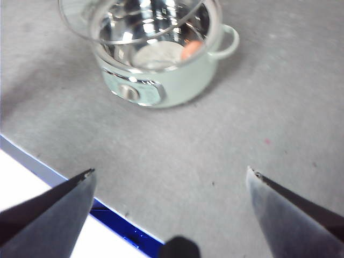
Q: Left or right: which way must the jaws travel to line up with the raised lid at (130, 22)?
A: left
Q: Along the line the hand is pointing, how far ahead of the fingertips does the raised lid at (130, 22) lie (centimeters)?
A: 42.5 centimeters
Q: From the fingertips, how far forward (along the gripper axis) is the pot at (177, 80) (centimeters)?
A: 29.5 centimeters
